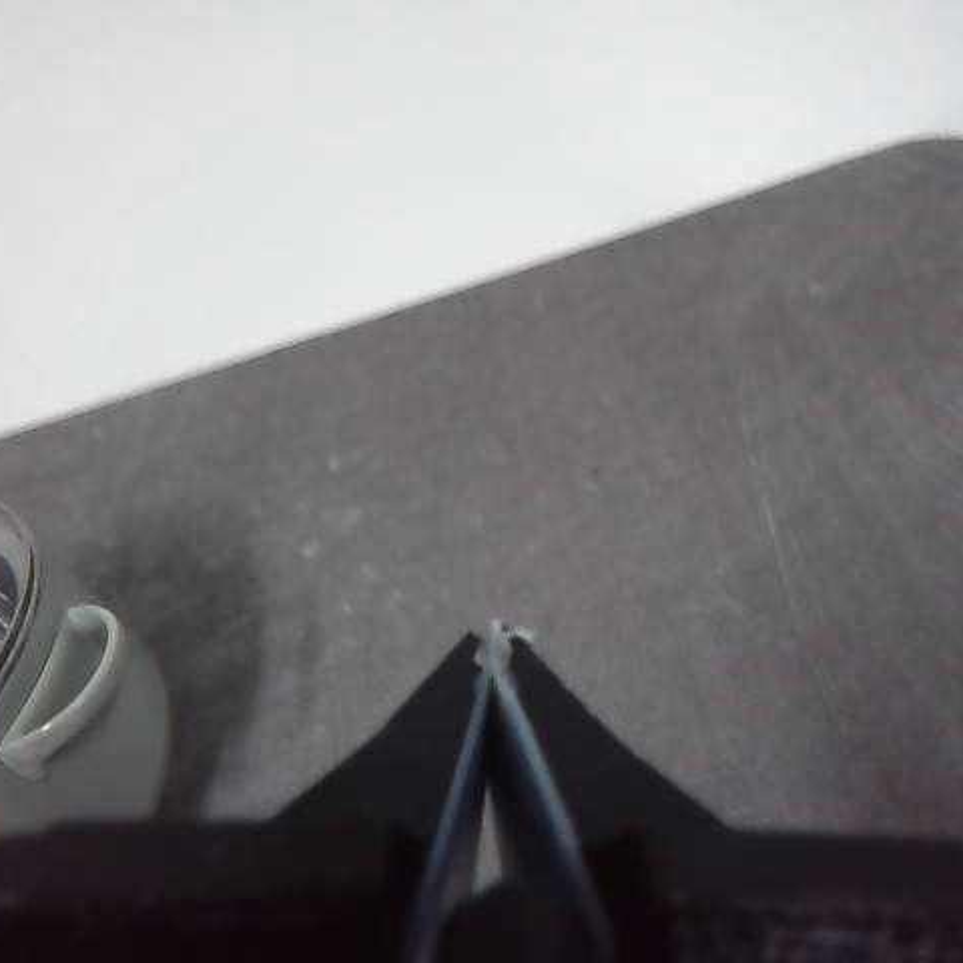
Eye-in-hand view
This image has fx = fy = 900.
- the pot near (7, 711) position wrt fingertips: left 8 inches; down 6 inches; forward 7 inches
